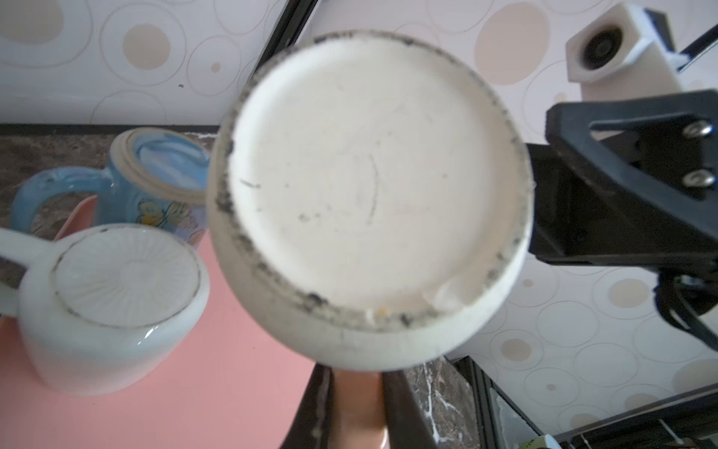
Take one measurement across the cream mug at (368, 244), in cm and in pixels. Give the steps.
Real size ≈ 8.0 cm
Edges: (366, 370), (372, 31)
Size in pixels = √((372 − 366)² + (370 − 31)²) = 339 px
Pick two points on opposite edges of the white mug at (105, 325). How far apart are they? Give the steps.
Real size ≈ 10.9 cm
Edges: (101, 226), (108, 392)
Size in pixels = √((108 − 101)² + (392 − 226)²) = 166 px
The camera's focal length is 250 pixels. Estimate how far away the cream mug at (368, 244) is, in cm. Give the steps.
Distance = focal length × real size ÷ size in pixels = 250 × 8.0 ÷ 339 = 5.9 cm
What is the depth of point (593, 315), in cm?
48.6
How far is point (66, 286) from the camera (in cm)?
13.8
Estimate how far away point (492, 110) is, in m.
0.065
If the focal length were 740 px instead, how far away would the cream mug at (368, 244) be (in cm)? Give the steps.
Distance = focal length × real size ÷ size in pixels = 740 × 8.0 ÷ 339 = 17.5 cm
